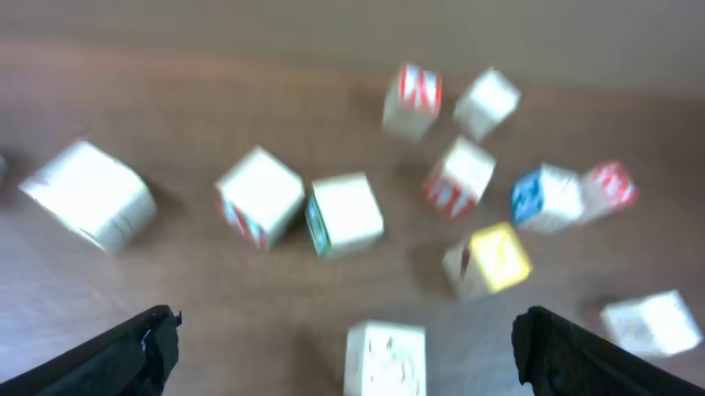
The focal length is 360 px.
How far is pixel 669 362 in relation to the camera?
9.41 inches

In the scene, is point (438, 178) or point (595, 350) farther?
point (438, 178)

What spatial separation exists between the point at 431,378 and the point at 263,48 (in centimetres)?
23.1

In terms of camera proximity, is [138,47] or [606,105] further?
[606,105]

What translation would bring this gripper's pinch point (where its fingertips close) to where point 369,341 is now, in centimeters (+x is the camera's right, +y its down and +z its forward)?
(0.8, 2.9, 6.1)

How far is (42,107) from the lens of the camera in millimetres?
192

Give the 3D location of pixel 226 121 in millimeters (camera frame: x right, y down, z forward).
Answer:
(-79, -48, 221)

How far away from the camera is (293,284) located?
0.619ft

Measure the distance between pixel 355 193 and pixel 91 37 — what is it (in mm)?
188

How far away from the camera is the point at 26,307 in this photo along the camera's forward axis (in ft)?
0.50

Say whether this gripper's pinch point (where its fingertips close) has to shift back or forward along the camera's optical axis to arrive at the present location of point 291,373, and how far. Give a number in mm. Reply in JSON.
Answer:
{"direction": "forward", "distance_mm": 74}

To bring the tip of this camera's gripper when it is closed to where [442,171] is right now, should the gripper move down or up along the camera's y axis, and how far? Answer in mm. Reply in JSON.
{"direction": "up", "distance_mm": 50}

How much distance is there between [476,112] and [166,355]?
9.61 inches

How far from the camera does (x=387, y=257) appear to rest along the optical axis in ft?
0.69

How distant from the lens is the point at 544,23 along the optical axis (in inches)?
10.76

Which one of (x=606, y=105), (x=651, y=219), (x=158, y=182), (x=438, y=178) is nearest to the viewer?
(x=158, y=182)

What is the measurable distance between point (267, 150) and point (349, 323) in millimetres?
114

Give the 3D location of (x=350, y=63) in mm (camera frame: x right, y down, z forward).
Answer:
(-2, -104, 273)

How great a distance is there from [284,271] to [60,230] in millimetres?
108

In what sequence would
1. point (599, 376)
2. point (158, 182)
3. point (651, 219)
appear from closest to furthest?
point (599, 376), point (158, 182), point (651, 219)

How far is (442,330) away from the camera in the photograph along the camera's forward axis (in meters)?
0.20

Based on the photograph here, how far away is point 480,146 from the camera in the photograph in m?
0.28

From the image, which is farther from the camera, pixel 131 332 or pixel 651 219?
pixel 651 219

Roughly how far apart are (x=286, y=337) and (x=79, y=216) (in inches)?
4.16

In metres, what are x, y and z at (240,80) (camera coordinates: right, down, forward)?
(-0.075, -0.079, 0.238)

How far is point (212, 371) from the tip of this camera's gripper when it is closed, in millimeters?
101

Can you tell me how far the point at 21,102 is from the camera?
0.622 feet
